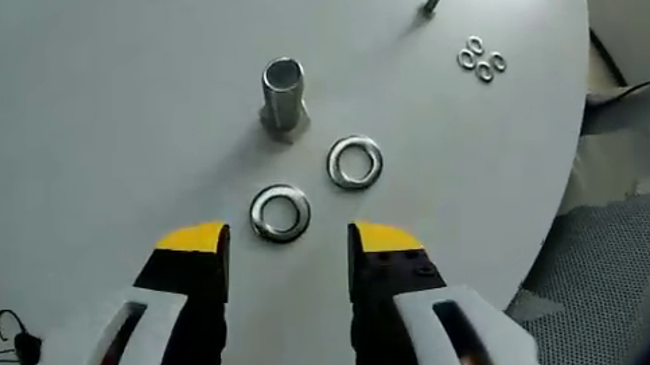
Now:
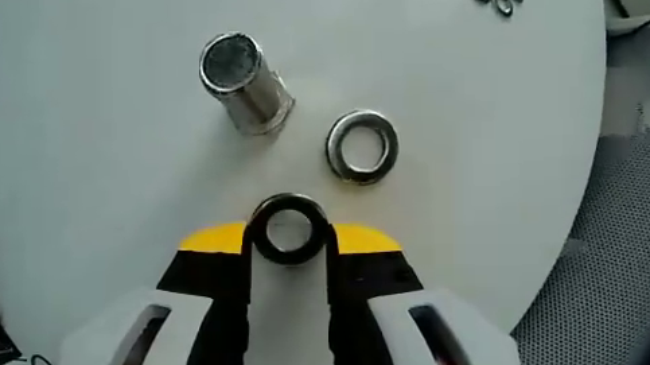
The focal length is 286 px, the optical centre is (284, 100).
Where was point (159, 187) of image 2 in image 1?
[187, 169]
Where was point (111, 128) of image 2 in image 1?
[153, 115]
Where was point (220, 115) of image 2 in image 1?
[250, 120]
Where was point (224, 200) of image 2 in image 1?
[240, 187]
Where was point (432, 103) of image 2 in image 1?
[414, 140]
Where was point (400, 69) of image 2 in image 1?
[392, 111]
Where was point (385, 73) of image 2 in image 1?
[380, 112]
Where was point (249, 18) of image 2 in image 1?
[284, 54]
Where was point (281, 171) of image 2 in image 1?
[290, 172]
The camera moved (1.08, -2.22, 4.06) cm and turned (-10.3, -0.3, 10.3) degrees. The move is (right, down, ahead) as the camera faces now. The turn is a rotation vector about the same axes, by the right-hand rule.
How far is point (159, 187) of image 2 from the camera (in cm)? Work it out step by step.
Match in image 1: (187, 169)
Lens distortion: too large to triangulate
Estimated depth: about 13.1 cm
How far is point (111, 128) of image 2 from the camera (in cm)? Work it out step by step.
Match in image 1: (153, 115)
Lens distortion: too large to triangulate
Estimated depth: about 14.0 cm
